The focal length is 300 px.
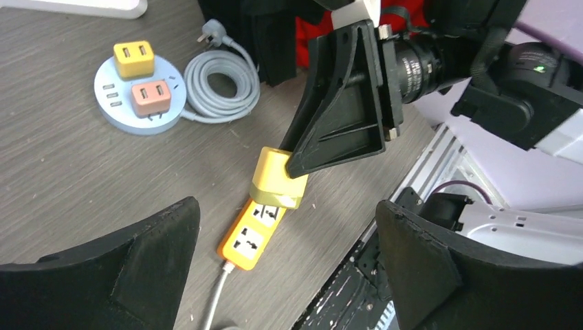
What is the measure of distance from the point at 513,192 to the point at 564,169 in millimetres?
113

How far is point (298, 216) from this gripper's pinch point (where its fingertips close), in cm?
32.4

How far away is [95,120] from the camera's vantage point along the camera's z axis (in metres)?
0.374

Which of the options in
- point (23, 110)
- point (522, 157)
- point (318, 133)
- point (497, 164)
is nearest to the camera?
point (318, 133)

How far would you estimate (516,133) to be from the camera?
0.815 ft

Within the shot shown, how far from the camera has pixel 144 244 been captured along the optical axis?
92 mm

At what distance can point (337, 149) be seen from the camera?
0.801 ft

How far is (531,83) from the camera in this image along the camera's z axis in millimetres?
223

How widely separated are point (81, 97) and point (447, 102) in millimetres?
663

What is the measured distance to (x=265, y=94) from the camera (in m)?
0.493

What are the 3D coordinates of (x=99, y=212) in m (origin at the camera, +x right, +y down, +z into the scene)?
(-0.230, 0.055, 0.354)

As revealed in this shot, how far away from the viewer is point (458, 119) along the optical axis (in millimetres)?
658

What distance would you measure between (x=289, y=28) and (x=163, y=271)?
0.344 metres

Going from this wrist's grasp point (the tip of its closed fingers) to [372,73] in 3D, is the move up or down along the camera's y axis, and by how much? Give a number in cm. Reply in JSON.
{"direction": "up", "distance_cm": 8.8}

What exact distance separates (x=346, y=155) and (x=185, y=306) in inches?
11.21

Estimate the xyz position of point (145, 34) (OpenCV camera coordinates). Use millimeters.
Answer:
(-211, -192, 427)

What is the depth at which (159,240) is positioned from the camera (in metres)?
0.103

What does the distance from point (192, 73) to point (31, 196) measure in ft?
0.782

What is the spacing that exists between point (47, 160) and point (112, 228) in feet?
0.353

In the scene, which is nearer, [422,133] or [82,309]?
[82,309]

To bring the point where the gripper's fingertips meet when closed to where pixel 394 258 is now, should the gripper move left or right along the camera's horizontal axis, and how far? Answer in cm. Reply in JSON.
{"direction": "right", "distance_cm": 4.4}

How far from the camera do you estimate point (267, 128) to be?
1.575 ft

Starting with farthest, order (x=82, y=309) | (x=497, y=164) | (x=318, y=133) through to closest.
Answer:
(x=497, y=164)
(x=318, y=133)
(x=82, y=309)

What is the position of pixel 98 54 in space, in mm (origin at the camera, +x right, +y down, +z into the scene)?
(-258, -151, 393)

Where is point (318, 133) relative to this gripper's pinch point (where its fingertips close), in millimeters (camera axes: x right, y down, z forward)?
(24, -45, 85)

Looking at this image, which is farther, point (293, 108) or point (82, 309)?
point (293, 108)
